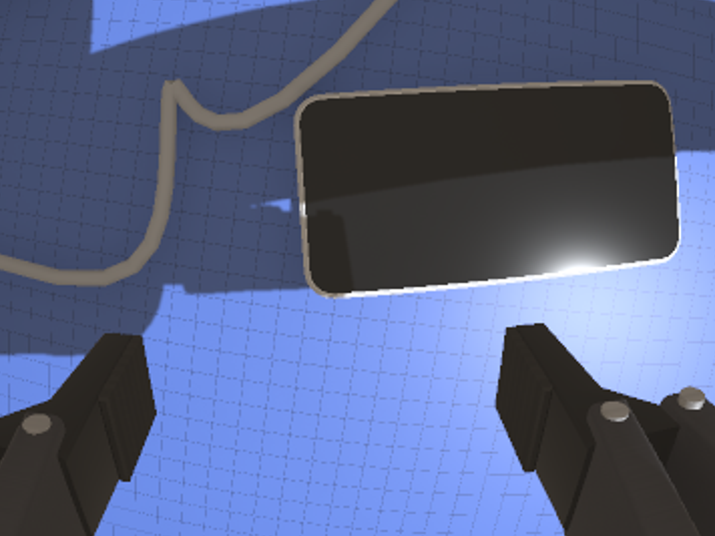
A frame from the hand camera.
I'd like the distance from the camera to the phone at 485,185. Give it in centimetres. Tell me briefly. The phone at 485,185 is at a depth of 18.7 cm.
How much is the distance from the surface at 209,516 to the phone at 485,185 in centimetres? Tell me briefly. The estimated distance from the phone at 485,185 to the surface at 209,516 is 16.3 cm.
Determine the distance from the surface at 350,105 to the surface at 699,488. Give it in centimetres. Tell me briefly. The distance separating the surface at 350,105 and the surface at 699,488 is roughly 15.1 cm.
